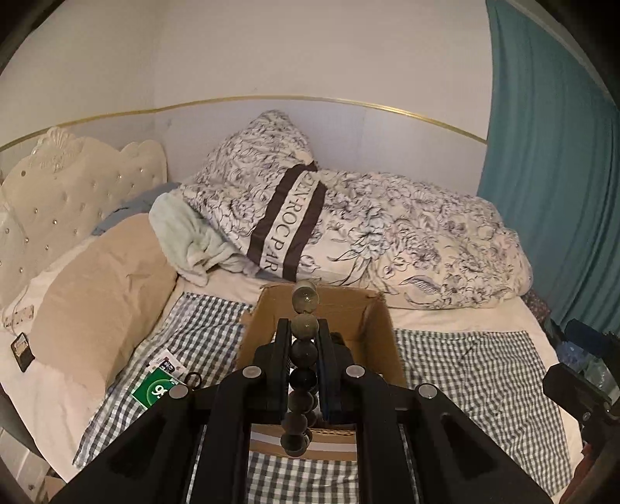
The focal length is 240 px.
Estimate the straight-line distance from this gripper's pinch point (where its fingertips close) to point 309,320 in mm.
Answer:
21

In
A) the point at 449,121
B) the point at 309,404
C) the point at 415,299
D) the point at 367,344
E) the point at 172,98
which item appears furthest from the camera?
the point at 172,98

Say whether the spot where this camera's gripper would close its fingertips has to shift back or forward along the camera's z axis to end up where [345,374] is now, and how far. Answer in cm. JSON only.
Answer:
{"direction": "back", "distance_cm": 5.4}

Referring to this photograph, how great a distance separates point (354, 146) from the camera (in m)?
1.105

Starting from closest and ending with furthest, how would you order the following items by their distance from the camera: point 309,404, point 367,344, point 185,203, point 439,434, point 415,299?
1. point 439,434
2. point 309,404
3. point 367,344
4. point 415,299
5. point 185,203

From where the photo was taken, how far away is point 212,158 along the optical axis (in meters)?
0.942

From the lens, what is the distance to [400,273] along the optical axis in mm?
572

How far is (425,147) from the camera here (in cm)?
101.5

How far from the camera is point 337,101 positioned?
996 mm

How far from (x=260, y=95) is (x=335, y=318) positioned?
1215mm

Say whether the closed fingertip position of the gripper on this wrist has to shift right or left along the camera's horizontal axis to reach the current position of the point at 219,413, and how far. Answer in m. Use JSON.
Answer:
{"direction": "left", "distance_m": 0.023}

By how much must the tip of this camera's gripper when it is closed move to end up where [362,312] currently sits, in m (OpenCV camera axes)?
(0.123, 0.057, 0.331)

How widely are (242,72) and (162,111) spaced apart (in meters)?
0.623

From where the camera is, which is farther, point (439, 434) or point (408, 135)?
point (408, 135)

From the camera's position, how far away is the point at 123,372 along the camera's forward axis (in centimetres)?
34.7

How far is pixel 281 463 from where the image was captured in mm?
284

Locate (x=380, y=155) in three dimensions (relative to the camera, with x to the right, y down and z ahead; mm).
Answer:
(413, -574, 1100)

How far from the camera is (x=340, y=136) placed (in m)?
1.093

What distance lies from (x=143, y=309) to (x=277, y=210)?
397 mm

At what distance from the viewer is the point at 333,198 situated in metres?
0.637

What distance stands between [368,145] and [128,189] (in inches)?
52.49

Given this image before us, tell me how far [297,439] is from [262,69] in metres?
1.455

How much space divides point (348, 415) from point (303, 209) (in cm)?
54.3

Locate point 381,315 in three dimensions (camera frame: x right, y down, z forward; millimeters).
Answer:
(146, 89, 408)

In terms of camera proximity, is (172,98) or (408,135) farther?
(172,98)

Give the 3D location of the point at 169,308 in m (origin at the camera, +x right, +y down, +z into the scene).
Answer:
(-0.336, 0.108, 0.539)
